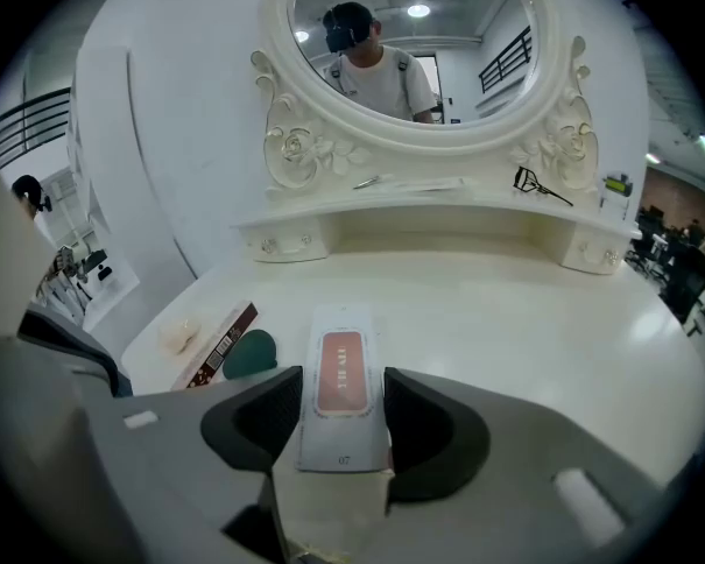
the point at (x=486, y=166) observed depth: 21.6 cm.
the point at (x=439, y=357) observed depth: 12.8 cm.
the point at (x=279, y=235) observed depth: 26.6 cm.
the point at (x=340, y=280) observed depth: 23.4 cm.
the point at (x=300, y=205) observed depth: 24.9 cm.
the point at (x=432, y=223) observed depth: 30.3 cm.
